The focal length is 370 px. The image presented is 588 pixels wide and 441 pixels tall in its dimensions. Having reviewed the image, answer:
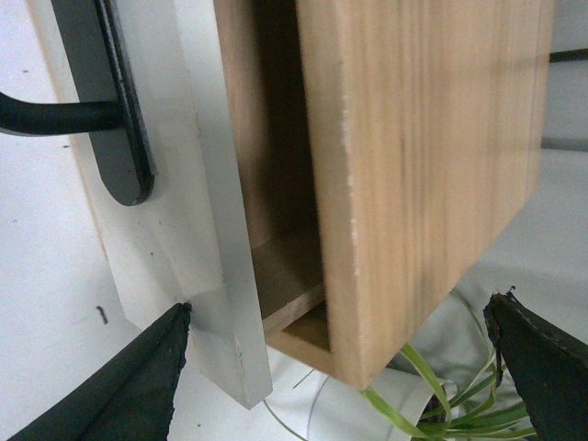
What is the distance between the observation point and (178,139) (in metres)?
0.08

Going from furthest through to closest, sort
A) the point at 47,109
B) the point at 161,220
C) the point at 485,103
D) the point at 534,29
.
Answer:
the point at 534,29
the point at 485,103
the point at 161,220
the point at 47,109

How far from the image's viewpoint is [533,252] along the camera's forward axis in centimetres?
35.6

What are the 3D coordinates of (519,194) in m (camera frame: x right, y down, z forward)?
(0.150, -0.020, 0.241)

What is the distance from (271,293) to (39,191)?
174 mm

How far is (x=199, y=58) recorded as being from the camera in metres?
0.08

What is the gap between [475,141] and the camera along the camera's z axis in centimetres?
15.7

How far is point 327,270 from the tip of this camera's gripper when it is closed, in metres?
0.01

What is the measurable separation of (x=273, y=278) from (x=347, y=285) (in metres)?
0.05

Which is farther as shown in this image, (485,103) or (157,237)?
(485,103)

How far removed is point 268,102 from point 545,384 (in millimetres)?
145

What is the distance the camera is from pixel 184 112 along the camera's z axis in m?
0.08

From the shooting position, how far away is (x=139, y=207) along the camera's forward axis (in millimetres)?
107

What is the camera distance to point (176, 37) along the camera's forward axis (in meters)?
0.07

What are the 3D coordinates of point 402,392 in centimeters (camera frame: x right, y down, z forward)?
(12.1, 18.8, 40.7)

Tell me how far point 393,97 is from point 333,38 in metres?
0.03

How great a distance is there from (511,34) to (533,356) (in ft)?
0.54

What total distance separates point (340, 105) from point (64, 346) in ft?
0.81

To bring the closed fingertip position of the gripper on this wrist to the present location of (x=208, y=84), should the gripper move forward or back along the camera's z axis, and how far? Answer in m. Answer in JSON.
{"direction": "back", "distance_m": 0.022}

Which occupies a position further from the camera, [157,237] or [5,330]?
[5,330]

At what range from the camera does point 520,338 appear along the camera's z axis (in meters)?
0.09

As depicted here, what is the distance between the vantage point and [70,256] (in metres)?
0.23

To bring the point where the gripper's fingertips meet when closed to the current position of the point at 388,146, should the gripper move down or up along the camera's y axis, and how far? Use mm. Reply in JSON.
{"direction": "up", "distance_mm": 44}

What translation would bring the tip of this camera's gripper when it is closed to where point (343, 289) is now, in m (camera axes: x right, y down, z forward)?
(0.006, -0.004, 0.002)

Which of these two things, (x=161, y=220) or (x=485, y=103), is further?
(x=485, y=103)

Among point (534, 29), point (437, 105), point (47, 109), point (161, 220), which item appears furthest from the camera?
point (534, 29)

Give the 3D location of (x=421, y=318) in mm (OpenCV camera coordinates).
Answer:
(48, 35, 137)
